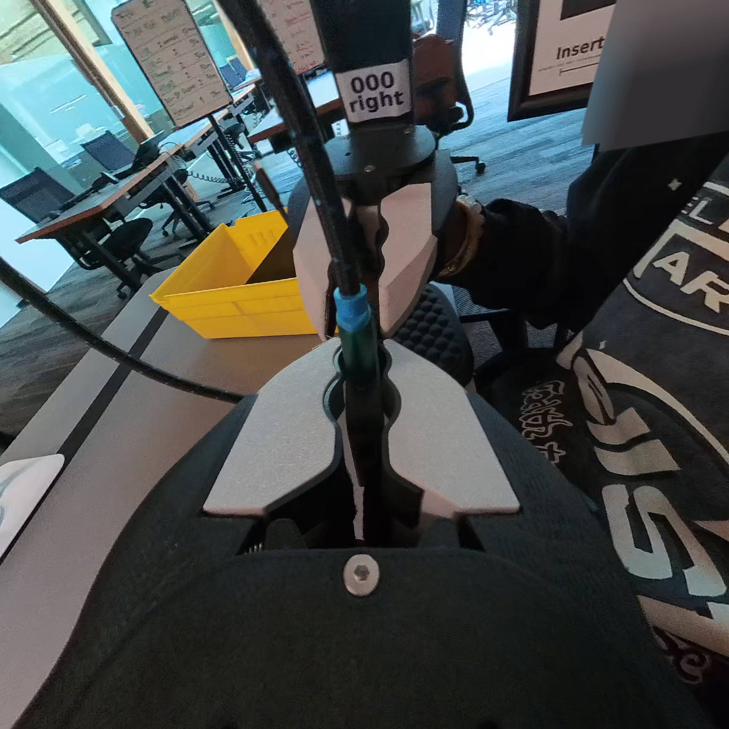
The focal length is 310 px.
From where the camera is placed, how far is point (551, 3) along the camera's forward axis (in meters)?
0.36

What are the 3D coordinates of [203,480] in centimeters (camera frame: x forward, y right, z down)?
(6.9, -3.6, 2.6)

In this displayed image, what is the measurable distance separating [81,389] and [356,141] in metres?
0.66

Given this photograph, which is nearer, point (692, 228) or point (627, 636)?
point (627, 636)

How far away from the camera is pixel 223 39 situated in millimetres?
4778

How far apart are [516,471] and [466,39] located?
589.9cm

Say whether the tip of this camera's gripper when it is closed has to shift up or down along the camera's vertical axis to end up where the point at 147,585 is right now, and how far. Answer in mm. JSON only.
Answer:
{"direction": "down", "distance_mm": 47}

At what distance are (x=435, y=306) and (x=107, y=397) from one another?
55.3 centimetres

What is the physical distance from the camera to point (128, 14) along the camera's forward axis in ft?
3.32

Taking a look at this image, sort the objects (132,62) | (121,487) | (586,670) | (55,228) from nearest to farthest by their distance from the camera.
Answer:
(586,670)
(121,487)
(55,228)
(132,62)

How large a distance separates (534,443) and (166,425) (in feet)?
1.46

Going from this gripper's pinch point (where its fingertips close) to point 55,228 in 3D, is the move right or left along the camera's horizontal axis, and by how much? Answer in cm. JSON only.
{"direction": "left", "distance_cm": 193.0}

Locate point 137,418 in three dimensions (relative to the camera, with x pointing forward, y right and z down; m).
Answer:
(0.452, -0.335, 0.079)

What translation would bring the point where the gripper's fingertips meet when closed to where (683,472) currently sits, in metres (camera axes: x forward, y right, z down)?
(0.014, 0.165, 0.065)

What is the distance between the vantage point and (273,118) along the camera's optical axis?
1.58 metres

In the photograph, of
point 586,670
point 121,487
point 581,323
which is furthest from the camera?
point 121,487

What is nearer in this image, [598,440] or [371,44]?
[371,44]

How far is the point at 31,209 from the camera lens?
2219 mm

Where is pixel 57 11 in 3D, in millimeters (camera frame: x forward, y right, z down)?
(2880, -2894, -3319)

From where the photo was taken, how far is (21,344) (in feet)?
9.78

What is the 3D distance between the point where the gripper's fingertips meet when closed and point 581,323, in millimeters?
272

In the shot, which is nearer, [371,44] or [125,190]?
[371,44]

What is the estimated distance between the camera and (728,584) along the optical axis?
0.447 feet

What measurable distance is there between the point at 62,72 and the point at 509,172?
568.7cm

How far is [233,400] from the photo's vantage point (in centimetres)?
26.8

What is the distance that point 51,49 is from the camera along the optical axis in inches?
151.99

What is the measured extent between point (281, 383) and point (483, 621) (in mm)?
77
